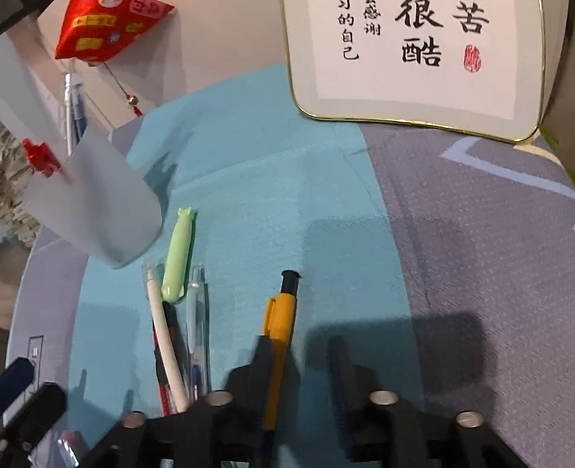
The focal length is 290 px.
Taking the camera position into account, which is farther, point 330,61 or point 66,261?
point 66,261

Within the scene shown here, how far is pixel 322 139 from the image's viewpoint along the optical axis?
7.99 inches

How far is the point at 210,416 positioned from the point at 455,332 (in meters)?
0.11

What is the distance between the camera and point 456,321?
11.4cm

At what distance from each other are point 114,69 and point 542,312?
0.73 m

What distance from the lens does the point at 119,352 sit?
6.22 inches

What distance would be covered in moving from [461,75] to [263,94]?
0.19m

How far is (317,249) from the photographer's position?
15.6 centimetres

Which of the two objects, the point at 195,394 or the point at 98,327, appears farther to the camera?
the point at 98,327

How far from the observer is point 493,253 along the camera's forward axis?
0.410ft

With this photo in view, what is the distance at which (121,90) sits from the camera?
506 mm

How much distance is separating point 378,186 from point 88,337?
236 mm

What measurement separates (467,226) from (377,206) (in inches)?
2.12

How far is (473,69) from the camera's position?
142 mm

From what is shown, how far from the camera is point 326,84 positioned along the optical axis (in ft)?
0.64

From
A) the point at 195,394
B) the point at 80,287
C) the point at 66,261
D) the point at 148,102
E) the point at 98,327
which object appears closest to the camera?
the point at 195,394

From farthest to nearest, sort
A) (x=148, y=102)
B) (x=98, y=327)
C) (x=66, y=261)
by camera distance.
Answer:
(x=148, y=102) > (x=66, y=261) > (x=98, y=327)

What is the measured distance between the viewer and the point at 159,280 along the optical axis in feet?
0.58

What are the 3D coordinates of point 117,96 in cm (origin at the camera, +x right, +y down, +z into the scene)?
(-38.6, -32.3, 51.6)

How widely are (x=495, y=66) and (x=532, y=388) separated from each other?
0.20m

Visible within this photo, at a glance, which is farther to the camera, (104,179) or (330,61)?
(330,61)

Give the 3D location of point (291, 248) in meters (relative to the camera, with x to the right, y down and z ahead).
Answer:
(0.002, 0.008, 0.161)

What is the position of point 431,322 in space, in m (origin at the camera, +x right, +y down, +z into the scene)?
(0.068, 0.040, 0.118)
